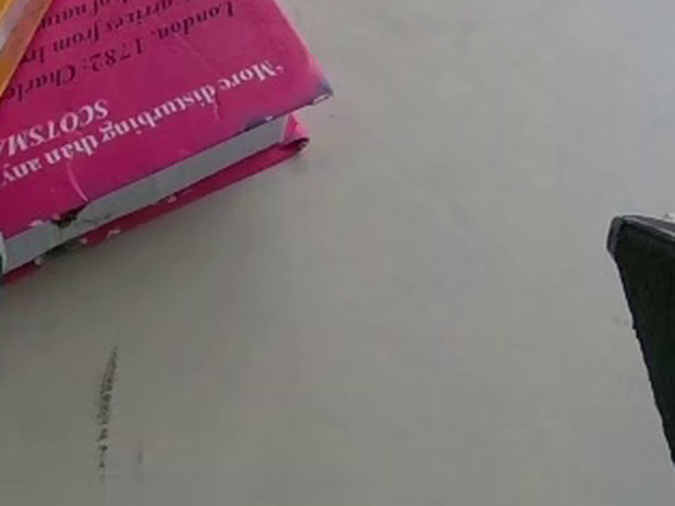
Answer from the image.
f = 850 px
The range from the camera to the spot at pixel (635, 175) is 18.6 cm.
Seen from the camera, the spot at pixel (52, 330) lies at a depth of 13.6 cm.
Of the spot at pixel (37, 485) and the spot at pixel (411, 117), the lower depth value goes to the spot at pixel (37, 485).
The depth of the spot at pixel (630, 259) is 10.3 cm.
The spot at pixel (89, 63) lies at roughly 14.4 cm from the camera.
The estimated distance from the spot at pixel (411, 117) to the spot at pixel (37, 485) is 9.9 cm.
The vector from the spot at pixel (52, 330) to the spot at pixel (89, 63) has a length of 4.6 cm.
